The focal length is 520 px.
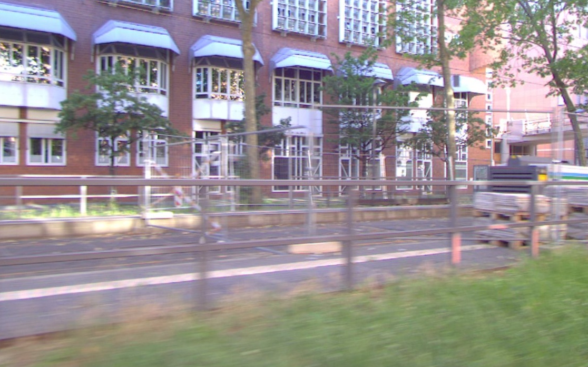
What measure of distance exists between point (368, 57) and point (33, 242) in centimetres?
2673

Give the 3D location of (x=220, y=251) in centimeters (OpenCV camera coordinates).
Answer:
(-129, 113, 902)

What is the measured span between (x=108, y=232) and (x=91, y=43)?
18.9 metres

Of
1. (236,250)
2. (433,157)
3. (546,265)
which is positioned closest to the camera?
(546,265)

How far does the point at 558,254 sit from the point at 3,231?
10102 millimetres

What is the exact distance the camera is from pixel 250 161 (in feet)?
55.2

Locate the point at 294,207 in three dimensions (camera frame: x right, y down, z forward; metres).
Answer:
(-0.01, 0.64, 14.86)

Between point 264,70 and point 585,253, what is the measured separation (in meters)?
28.4

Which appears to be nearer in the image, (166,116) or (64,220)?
(64,220)

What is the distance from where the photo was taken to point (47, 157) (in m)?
26.1

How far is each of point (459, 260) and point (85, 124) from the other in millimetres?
22113

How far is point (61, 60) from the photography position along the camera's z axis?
26258 mm

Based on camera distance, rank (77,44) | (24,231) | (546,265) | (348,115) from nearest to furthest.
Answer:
(546,265), (24,231), (77,44), (348,115)

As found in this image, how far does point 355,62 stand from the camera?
3274 centimetres

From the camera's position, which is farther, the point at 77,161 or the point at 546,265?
the point at 77,161

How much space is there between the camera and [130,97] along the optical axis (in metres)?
27.7

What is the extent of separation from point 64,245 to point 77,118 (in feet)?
49.8

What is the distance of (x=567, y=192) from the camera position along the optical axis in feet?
29.0

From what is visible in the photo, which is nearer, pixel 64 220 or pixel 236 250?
pixel 236 250

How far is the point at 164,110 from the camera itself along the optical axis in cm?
2943

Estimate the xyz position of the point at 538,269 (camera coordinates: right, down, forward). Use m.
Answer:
(2.56, 0.87, 5.53)

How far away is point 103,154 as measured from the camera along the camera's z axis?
2776cm

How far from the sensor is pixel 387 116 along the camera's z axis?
34.0 metres
